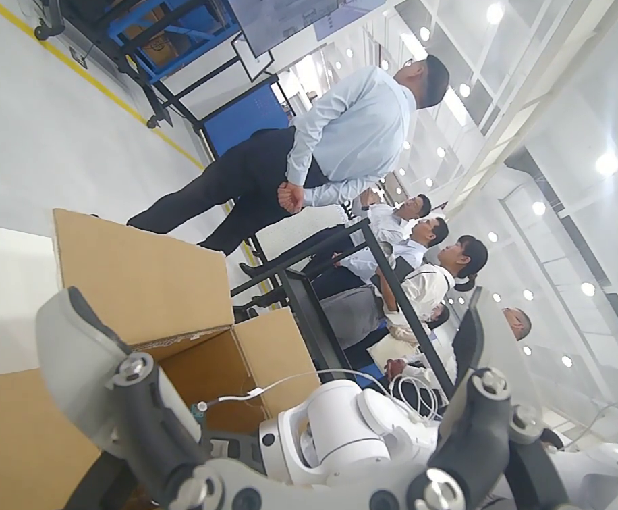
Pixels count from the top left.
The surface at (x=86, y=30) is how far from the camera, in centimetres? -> 209.6 cm
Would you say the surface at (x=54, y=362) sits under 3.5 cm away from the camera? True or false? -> false
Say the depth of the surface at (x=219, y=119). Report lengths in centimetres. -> 369.4 cm
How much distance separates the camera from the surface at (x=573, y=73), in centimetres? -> 425.7 cm
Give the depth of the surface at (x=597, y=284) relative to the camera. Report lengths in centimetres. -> 482.8 cm
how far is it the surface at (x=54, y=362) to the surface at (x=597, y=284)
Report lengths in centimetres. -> 666.4 cm
